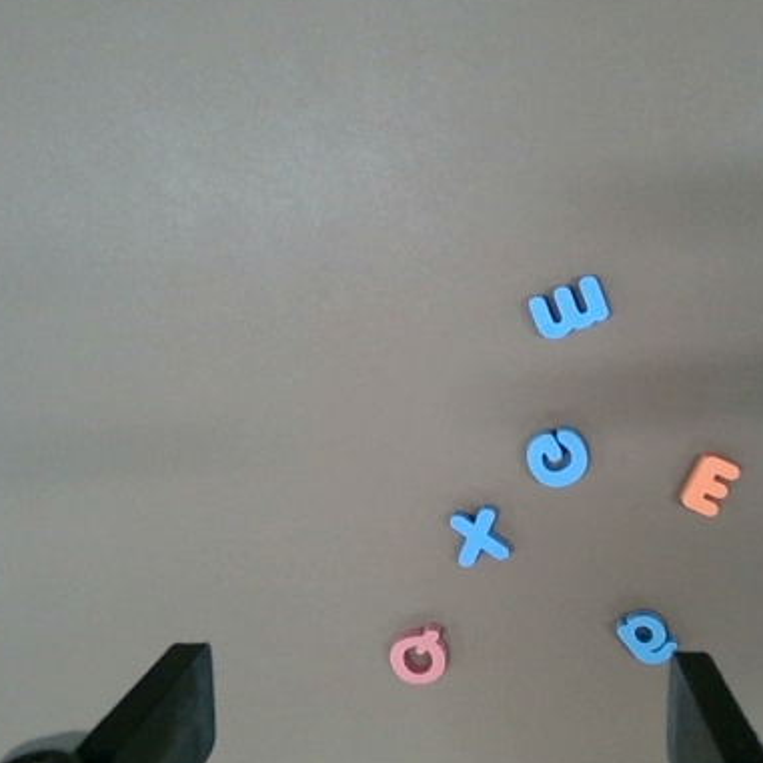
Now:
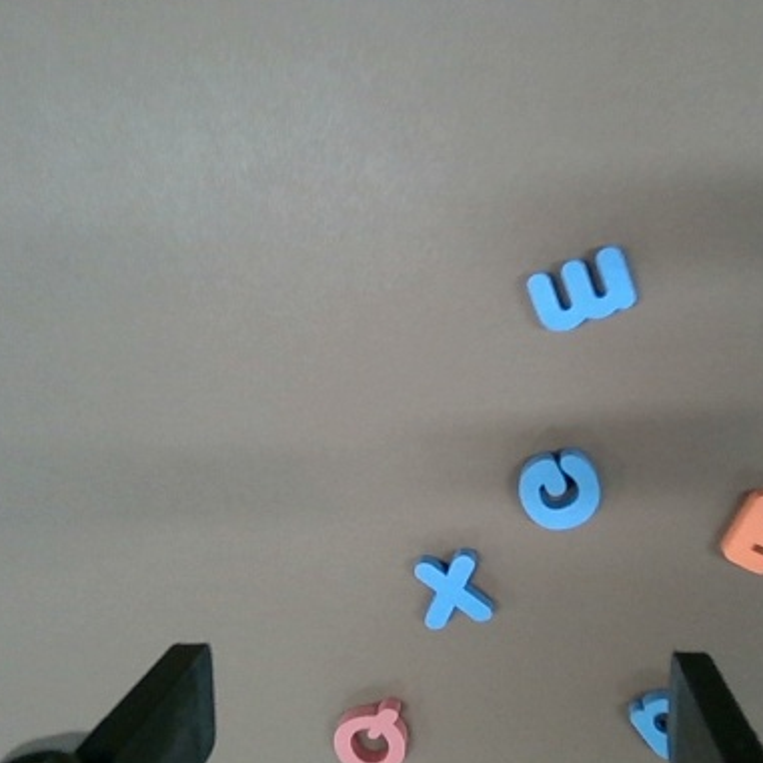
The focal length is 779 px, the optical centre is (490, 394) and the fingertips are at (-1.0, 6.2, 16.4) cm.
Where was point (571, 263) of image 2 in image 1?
[561, 288]
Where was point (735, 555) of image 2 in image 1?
[691, 502]
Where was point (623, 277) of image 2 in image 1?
[600, 298]
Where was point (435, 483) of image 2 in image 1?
[460, 453]
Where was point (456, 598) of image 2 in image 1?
[481, 542]
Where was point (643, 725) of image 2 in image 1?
[627, 637]
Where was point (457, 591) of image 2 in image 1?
[482, 537]
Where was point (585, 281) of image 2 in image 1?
[571, 301]
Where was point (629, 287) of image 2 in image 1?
[604, 305]
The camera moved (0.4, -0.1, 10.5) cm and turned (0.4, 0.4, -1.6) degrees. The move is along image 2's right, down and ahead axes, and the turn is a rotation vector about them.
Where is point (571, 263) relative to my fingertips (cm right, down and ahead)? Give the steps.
Match in image 1: (561, 288)
Lens distortion: small
Corrected for the turn = (561, 288) rotated by (-0.4, -0.4, 1.6) degrees = (558, 296)
Disparity in y = 296 − 263 = 33 px
Pixels from centre = 296 − 394 = -98 px
Depth = (focal length × move down − pixels from centre × move ahead) / disparity = (779 × (-0.1) − (-98) × 10.5) / 33 = (-77.9 − (-1029)) / 33 = 951.1 / 33 = 28.8 cm
Right of the camera = (x − centre x) × depth / focal length = (571 − 490) × 28.8 / 779 = 3.0 cm
Down from the camera = (y − centre y) × depth / focal length = (263 − 394) × 28.8 / 779 = -4.8 cm
Offset = (right, down, depth) − fingertips = (3.0, -4.8, 28.8) − (-1.0, 6.2, 16.4) = (4.0, -11.0, 12.4) cm
If I closed now, would that point be between the fingertips? no
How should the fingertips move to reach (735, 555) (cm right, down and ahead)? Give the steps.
Match in image 1: (691, 502)
Lens distortion: small
Corrected for the turn = (691, 502) rotated by (-0.4, -0.4, 1.6) degrees = (682, 513)
Disparity in x = 682 − 735 = -53 px
Pixels from centre = 682 − 490 = 192 px
Depth = (focal length × move right − pixels from centre × move ahead) / disparity = (779 × 0.4 − 192 × 10.5) / (-53) = (311.6 − 2016) / (-53) = -1704.4 / (-53) = 32.2 cm
Right of the camera = (x − centre x) × depth / focal length = (735 − 490) × 32.2 / 779 = 10.1 cm
Down from the camera = (y − centre y) × depth / focal length = (555 − 394) × 32.2 / 779 = 6.7 cm
Offset = (right, down, depth) − fingertips = (10.1, 6.7, 32.2) − (-1.0, 6.2, 16.4) = (11.1, 0.5, 15.8) cm
If I closed now, would that point be between the fingertips? no
